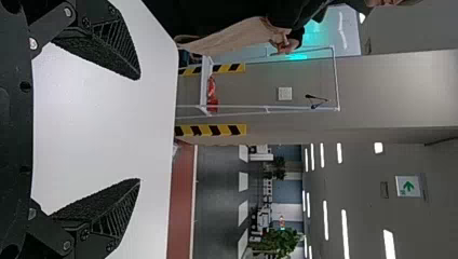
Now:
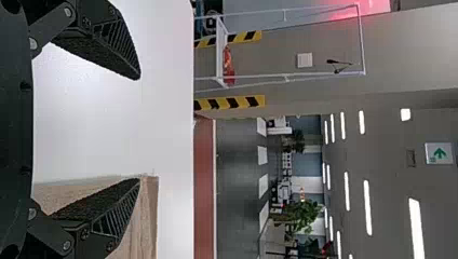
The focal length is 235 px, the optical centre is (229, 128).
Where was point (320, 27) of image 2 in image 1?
[299, 64]
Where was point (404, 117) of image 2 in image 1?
[377, 150]
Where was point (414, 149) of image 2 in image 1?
[387, 181]
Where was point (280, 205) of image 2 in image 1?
[259, 233]
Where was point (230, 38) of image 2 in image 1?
[215, 68]
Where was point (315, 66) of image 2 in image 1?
[295, 99]
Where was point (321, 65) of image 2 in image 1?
[300, 99]
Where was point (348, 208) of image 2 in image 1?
[327, 238]
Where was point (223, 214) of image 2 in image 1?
[200, 243]
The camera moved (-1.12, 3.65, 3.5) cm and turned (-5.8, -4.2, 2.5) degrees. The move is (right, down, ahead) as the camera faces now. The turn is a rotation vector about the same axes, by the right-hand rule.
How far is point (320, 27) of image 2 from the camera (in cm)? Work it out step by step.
In image 1: (299, 64)
Lens distortion: small
Without the rotation = (299, 64) rotated by (5.8, 4.2, -2.5) degrees = (317, 32)
Disparity in y = 32 - 27 = 5 px, too small to triangulate
Estimated depth: about 205.5 cm
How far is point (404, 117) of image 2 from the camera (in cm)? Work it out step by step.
In image 1: (377, 150)
Lens distortion: small
Without the rotation = (377, 150) rotated by (5.8, 4.2, -2.5) degrees = (402, 119)
Disparity in x = 402 - 404 = -2 px, too small to triangulate
Estimated depth: about 351.2 cm
